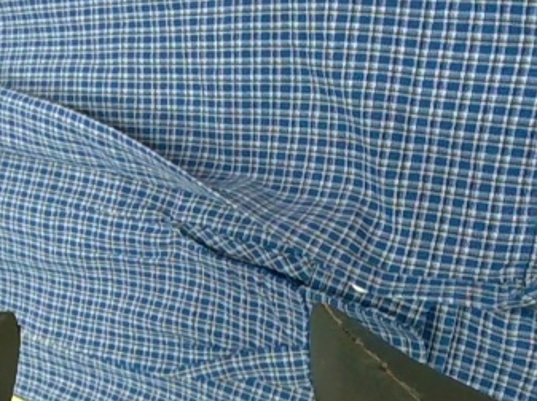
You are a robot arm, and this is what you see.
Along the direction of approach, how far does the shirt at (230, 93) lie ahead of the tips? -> 0.151 m along the approach axis.
